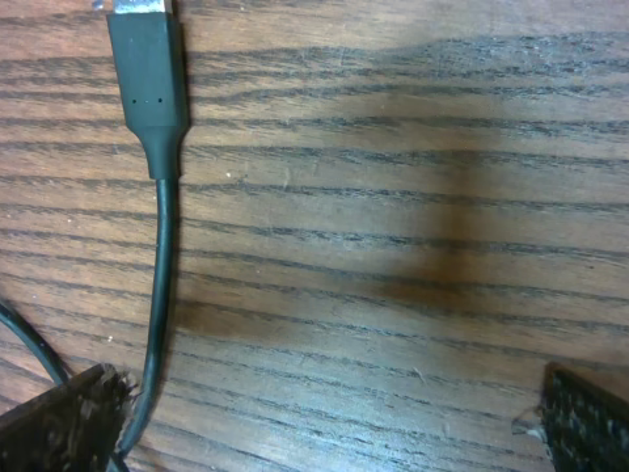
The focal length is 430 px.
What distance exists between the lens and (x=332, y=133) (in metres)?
0.097

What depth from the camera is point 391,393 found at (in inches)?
4.08

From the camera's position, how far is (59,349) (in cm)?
12.8

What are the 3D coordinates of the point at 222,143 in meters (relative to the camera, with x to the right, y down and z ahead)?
(-0.022, -0.022, 0.104)

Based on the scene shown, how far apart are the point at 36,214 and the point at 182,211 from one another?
0.045 metres

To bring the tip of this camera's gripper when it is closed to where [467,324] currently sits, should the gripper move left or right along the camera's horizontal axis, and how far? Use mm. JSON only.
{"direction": "right", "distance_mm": 30}

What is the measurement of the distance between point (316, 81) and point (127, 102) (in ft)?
0.142

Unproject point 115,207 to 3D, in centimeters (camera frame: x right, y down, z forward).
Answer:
(-5.2, -0.7, 11.5)

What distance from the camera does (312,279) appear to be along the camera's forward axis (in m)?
0.104

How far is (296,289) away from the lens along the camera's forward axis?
0.345ft

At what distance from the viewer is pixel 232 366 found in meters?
0.114

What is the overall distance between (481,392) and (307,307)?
4.6cm

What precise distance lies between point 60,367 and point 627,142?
0.511 ft

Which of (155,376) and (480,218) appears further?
(155,376)

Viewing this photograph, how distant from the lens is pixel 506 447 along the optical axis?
3.87 inches

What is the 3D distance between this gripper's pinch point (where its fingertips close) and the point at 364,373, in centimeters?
1.2

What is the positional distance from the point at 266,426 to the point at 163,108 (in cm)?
8.4

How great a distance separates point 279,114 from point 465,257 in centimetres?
5.4

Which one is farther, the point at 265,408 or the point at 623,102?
the point at 265,408

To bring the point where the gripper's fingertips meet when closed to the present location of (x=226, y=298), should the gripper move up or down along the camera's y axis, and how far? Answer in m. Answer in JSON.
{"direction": "up", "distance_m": 0.018}

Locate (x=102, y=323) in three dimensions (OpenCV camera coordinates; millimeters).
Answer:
(-59, 24, 122)

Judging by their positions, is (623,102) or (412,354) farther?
(412,354)

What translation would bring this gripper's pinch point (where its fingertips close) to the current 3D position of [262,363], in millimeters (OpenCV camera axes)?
(-19, -1, 16)

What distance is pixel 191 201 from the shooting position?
0.109 meters

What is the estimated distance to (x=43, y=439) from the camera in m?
0.072
